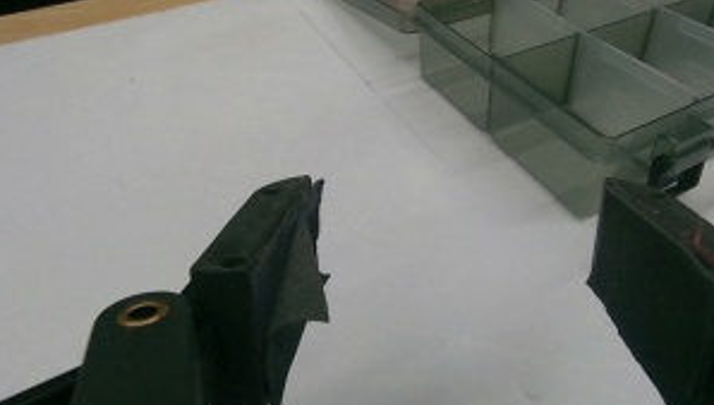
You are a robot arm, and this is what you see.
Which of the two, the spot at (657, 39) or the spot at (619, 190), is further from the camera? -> the spot at (657, 39)
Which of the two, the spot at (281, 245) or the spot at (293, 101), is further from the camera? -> the spot at (293, 101)
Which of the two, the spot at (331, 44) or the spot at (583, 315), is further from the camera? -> the spot at (331, 44)
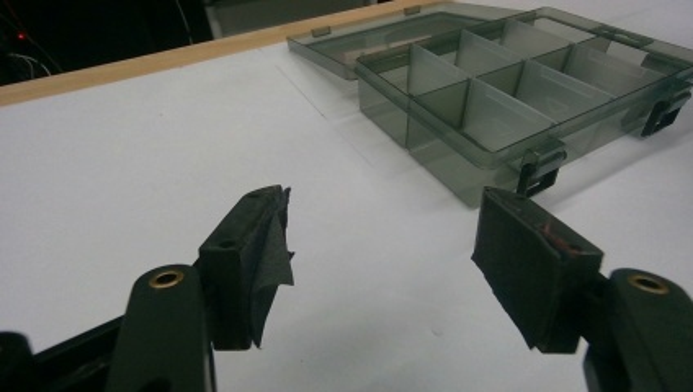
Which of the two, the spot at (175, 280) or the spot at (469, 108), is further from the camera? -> the spot at (469, 108)
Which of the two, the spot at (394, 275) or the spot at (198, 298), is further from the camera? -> the spot at (394, 275)
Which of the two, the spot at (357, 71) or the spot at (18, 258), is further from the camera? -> the spot at (357, 71)
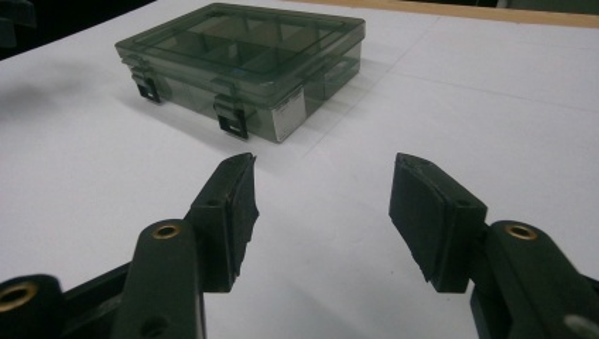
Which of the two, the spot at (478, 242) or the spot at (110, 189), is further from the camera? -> the spot at (110, 189)
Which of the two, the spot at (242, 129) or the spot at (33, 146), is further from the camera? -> the spot at (33, 146)
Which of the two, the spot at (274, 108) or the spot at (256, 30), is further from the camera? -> the spot at (256, 30)
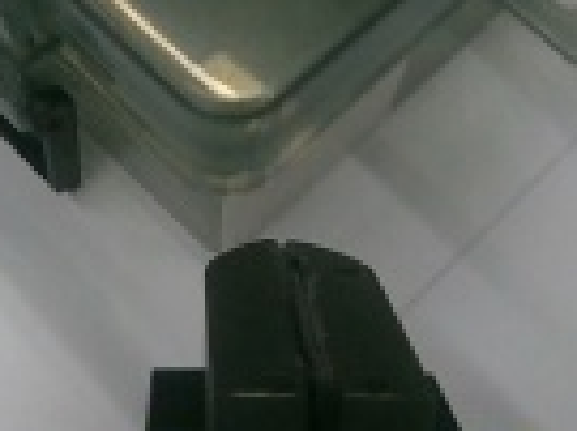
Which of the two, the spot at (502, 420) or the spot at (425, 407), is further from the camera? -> the spot at (502, 420)
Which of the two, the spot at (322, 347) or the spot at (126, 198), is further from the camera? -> the spot at (126, 198)
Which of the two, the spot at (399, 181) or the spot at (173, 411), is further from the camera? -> the spot at (399, 181)
